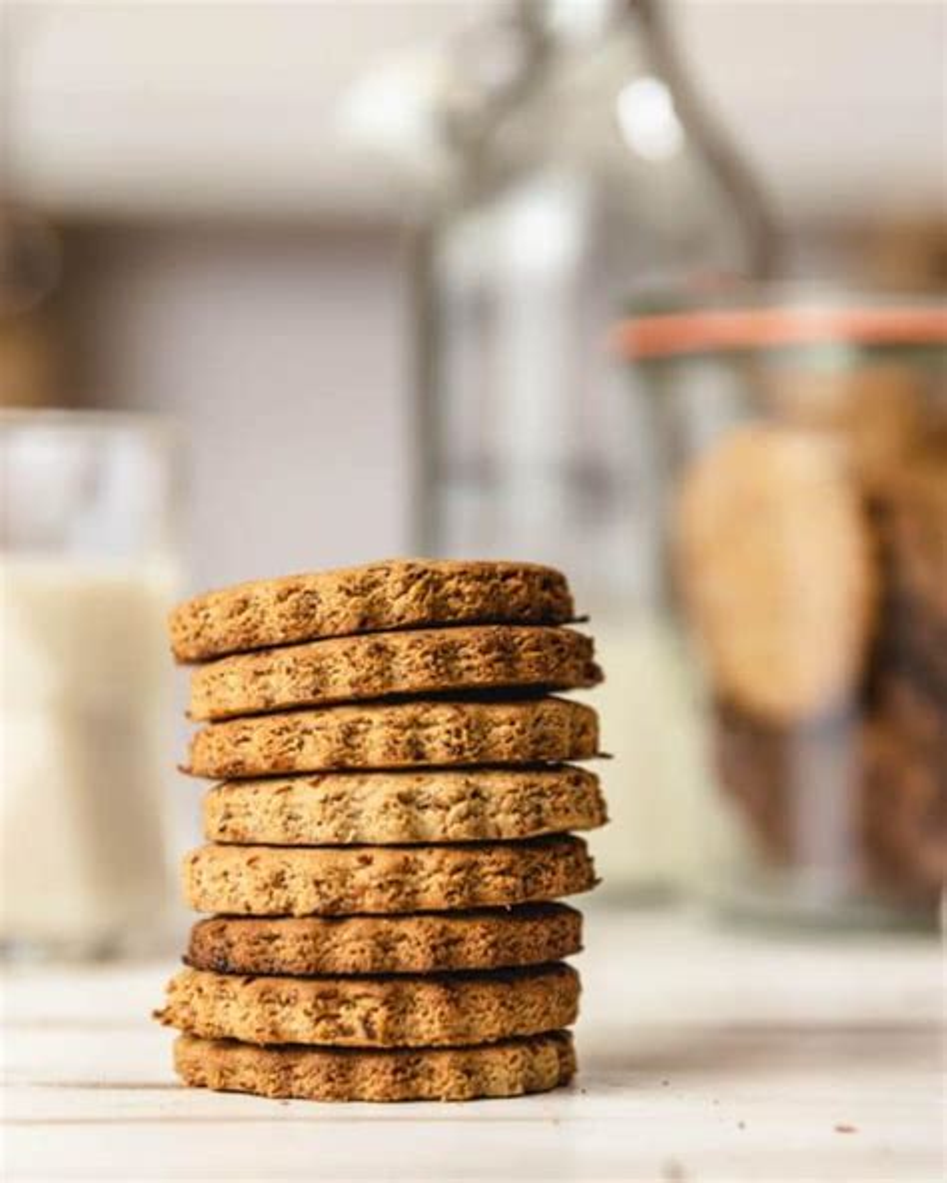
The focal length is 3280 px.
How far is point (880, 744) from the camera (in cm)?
66.1
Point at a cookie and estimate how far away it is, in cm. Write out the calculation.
Location: (372, 1008)
Edge pixels: (156, 1012), (576, 1004)
Apparent size = √((576 − 156)² + (1012 − 1004)²) = 420 px
True size ≈ 6.2 cm
Depth = focal length × true size ÷ apparent size = 3280 × 6.2 ÷ 420 = 48.4 cm
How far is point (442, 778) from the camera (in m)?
0.481
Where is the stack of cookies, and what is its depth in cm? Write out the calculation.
Location: (386, 834)
Edge pixels: (362, 1098), (410, 562)
Apparent size = √((410 − 362)² + (1098 − 562)²) = 538 px
True size ≈ 7.9 cm
Depth = focal length × true size ÷ apparent size = 3280 × 7.9 ÷ 538 = 48.2 cm
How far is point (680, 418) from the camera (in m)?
0.709
